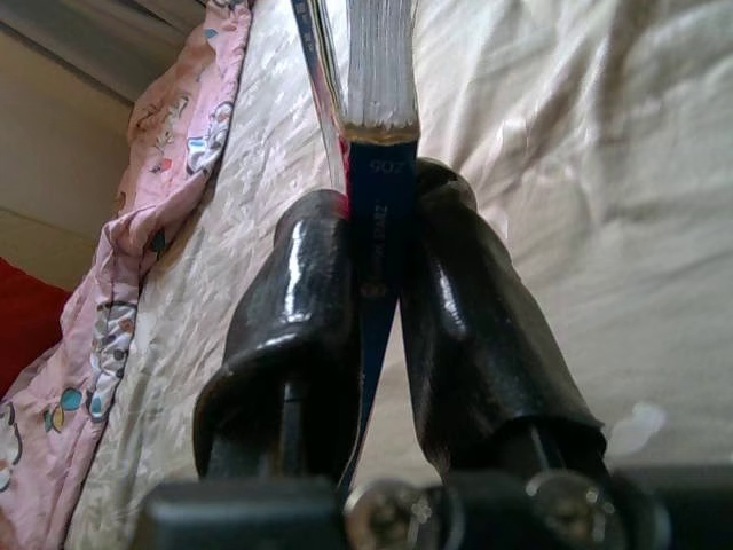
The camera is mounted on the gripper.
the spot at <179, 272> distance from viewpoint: 78 cm
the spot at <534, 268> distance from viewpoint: 29 cm
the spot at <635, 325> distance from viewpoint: 23 cm
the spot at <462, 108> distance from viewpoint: 40 cm
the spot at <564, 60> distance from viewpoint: 33 cm
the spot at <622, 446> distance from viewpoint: 22 cm
